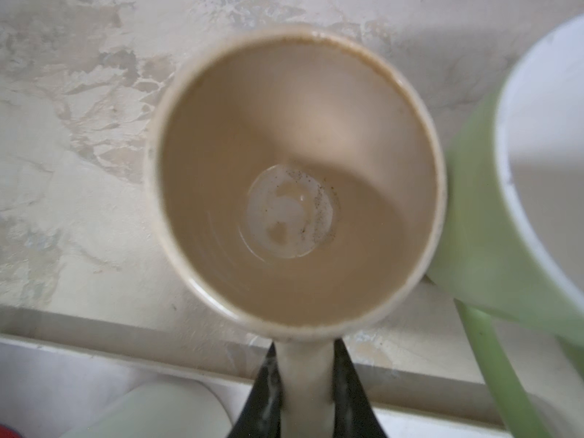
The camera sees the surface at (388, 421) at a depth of 0.130 meters.
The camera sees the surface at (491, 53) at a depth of 0.170 meters.
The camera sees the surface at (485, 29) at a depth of 0.175 meters.
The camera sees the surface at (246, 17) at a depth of 0.209 meters.
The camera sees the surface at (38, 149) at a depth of 0.210 meters.
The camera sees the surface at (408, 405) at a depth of 0.132 meters.
